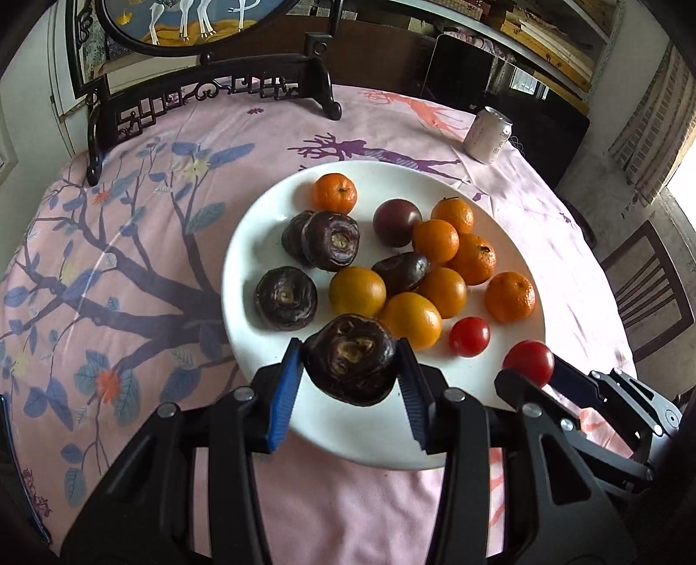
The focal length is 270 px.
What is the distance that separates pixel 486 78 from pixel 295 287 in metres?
2.709

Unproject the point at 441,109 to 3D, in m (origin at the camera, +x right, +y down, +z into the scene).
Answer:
(0.216, -0.384, 0.503)

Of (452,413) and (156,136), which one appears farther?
(156,136)

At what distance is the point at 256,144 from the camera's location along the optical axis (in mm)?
286

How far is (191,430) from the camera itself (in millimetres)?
64

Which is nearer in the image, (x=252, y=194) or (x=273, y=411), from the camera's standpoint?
(x=273, y=411)

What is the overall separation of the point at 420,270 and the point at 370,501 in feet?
0.524

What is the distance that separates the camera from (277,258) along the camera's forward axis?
19.3cm

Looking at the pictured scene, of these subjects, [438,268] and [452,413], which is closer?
[452,413]

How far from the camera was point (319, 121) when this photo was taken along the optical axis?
1.133 ft

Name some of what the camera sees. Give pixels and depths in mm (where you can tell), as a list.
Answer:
- pale drink can (488, 135): 342 mm
- purple plum (397, 221): 201 mm
- dark water chestnut (351, 358)
- dark carved wooden stand (209, 93): 292 mm
- white plate (270, 226): 196 mm
- small red tomato (469, 336): 167 mm

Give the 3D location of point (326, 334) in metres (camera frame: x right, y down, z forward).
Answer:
(-0.009, 0.026, 0.116)

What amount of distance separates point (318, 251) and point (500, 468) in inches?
8.44

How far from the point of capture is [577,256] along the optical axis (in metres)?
0.295

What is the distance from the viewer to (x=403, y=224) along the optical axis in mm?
201

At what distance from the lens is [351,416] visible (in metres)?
0.143

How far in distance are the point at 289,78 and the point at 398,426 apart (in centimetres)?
47.3

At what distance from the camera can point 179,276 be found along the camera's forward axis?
0.180 metres
